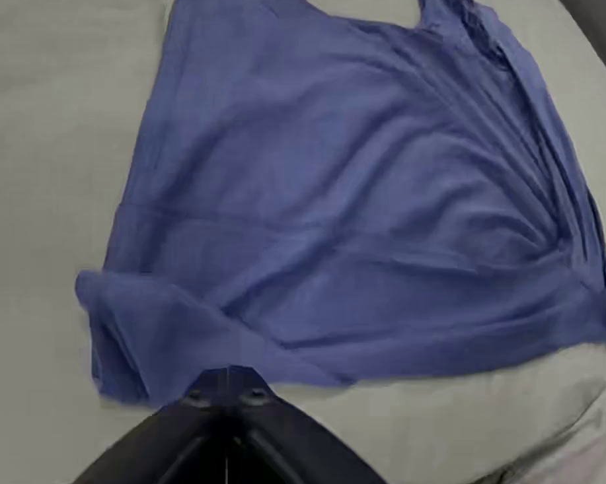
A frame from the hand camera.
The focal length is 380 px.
I'd like to know the distance between point (36, 105) and point (182, 65). (in centimeters)
11.1
Depth of point (24, 374) from the viewer, in centimeters?
15.0
I need to know which of point (43, 240) and point (182, 65) is farther from the camera.
point (182, 65)
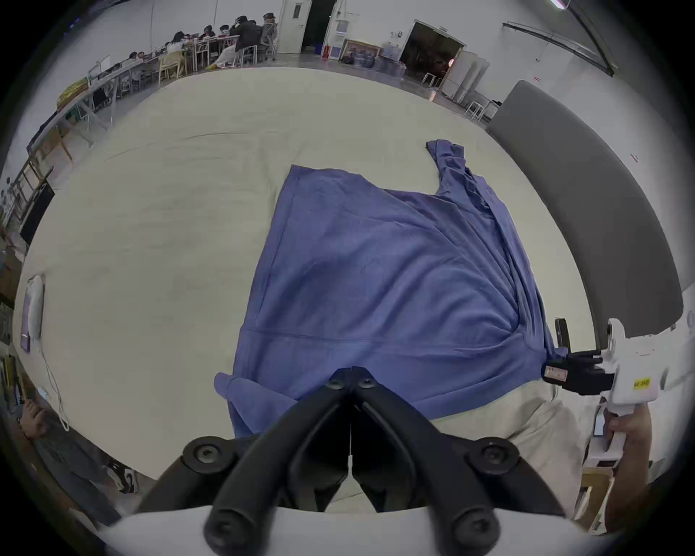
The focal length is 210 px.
I'd like to know the distance between point (227, 230) and point (302, 129). (in centimeters)
28.5
Depth of point (302, 129) from the viewer, in centimeters?
34.8
I need to know which of point (455, 260) and point (401, 144) is farther from the camera.
point (401, 144)
